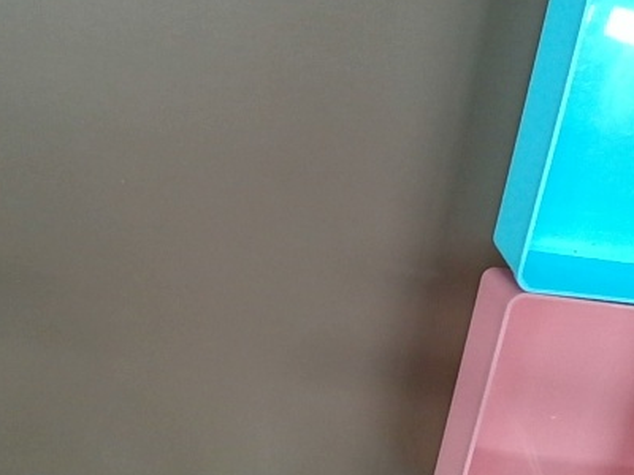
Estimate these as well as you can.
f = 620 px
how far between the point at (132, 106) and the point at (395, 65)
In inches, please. 9.2
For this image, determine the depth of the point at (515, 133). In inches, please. 22.3
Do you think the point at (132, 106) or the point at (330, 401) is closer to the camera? point at (132, 106)
